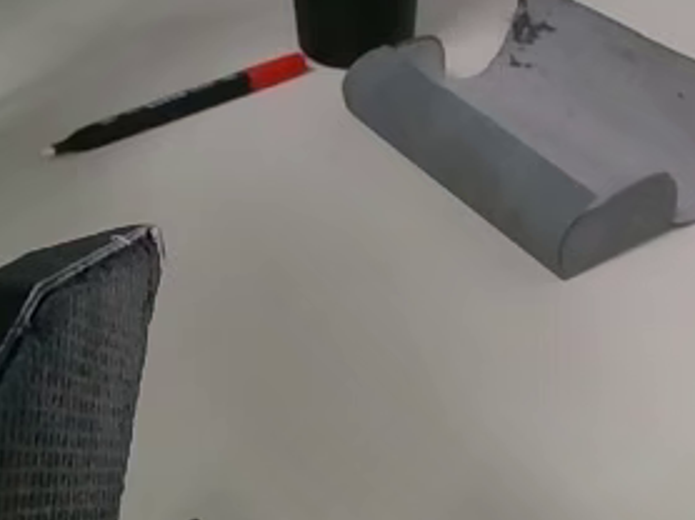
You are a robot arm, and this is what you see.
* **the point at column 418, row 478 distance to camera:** 0.27 metres
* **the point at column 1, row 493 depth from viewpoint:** 0.07 metres
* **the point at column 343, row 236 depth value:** 0.37 metres
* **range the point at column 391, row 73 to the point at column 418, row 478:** 0.20 metres
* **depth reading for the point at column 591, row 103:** 0.44 metres
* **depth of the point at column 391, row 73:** 0.42 metres
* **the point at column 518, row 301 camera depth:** 0.34 metres
